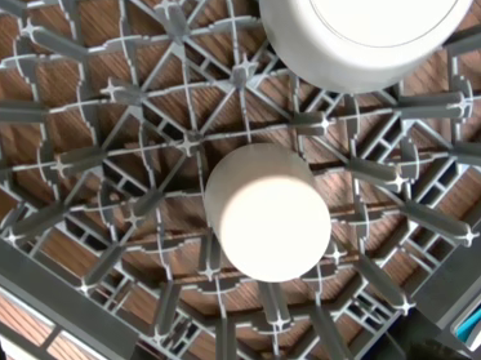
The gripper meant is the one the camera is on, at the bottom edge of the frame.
**if the hand moves 7.1 centimeters straight ahead, does it still fall short of the small white cup near (266, 209)
Write 1 for yes and 0 for no.**
1

**Looking at the image, how far left or right of the fingertips is the small white cup near (266, 209)? I need it in centimetres.**
right: 3.0 centimeters

